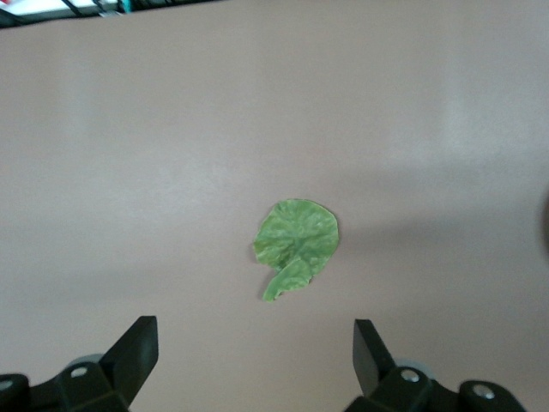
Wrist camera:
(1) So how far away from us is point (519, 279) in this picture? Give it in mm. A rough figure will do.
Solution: 442mm
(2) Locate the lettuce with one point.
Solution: (296, 244)
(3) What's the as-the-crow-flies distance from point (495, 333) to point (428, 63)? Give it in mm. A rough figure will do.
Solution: 371mm
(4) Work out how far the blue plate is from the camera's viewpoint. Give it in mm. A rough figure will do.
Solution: I don't see the blue plate anywhere in the frame.
